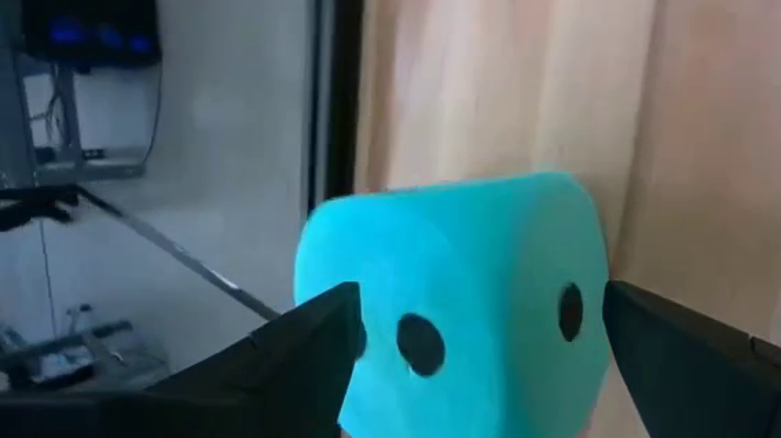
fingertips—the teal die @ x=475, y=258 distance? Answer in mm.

approx. 11 mm

